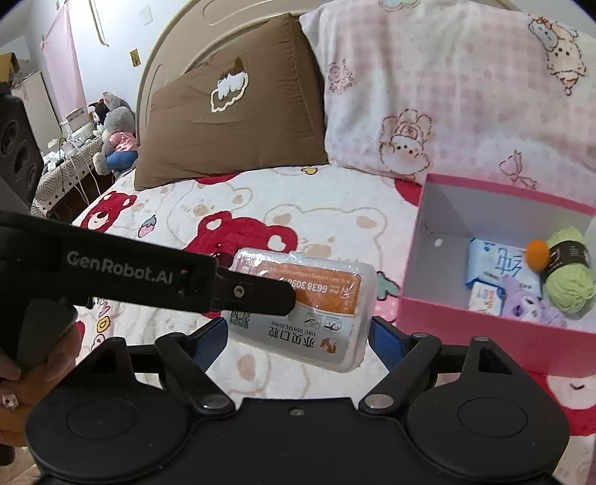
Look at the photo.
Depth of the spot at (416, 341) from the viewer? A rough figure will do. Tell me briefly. Approximately 9 cm.
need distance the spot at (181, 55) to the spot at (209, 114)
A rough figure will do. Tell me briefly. Roughly 32 cm in a straight line.
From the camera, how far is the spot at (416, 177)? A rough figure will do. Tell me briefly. Maybe 46 cm.
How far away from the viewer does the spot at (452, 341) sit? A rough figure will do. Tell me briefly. It's roughly 24 cm from the lens.
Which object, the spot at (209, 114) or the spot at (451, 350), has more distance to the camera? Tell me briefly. The spot at (209, 114) is the farther one.
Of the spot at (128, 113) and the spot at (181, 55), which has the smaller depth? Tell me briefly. Should be the spot at (181, 55).
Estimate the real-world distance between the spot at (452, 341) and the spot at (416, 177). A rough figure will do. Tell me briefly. They're about 33 cm apart.
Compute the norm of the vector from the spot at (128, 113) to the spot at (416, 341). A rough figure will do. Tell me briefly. Estimated: 151 cm.
